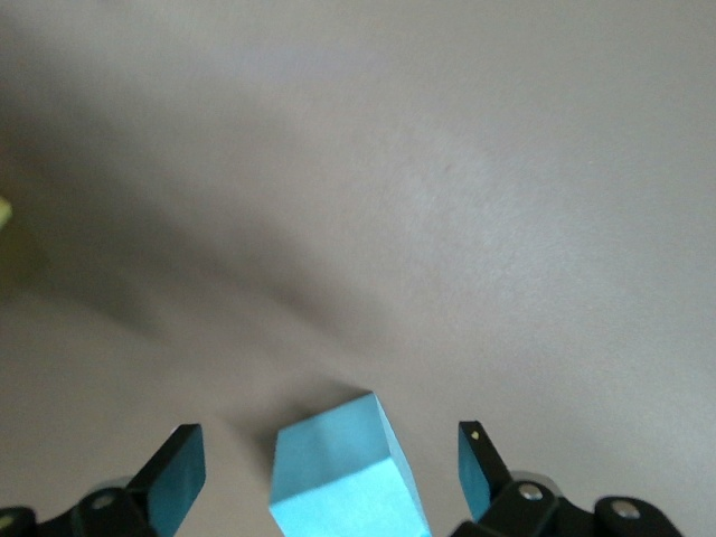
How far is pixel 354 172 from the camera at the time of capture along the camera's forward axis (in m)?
0.216

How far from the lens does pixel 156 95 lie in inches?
7.86

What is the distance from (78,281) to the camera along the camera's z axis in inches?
8.51

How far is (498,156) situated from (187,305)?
17.8cm

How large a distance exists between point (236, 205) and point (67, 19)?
106 millimetres

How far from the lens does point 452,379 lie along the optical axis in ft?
0.815

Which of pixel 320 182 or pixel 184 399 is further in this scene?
pixel 184 399

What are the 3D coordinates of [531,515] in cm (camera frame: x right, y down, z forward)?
(3.8, 5.4, 9.5)

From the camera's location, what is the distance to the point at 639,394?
26.3cm

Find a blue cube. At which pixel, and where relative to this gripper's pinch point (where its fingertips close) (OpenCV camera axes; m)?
(347, 480), offset (0.005, 0.035, 0.031)

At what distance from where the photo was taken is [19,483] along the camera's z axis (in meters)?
0.237

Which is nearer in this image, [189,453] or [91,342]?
[189,453]

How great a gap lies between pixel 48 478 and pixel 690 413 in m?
0.383

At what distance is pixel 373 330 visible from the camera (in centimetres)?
23.7

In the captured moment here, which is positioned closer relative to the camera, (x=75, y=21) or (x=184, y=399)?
(x=75, y=21)

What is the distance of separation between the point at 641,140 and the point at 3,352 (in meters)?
0.349

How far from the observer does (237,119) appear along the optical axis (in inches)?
8.10

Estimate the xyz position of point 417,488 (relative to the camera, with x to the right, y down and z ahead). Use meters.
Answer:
(0.035, 0.134, 0.264)
